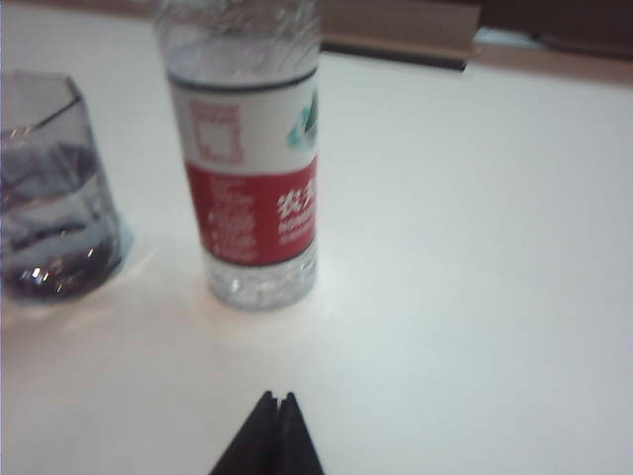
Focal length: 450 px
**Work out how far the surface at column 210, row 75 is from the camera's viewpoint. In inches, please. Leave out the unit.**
6.2

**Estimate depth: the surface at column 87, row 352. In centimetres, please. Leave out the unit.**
22.0

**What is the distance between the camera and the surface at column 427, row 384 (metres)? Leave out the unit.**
0.211

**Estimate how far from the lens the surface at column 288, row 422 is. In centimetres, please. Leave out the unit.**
8.6

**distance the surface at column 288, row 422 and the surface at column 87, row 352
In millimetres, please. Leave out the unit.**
173

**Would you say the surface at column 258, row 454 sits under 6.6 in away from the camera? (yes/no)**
yes

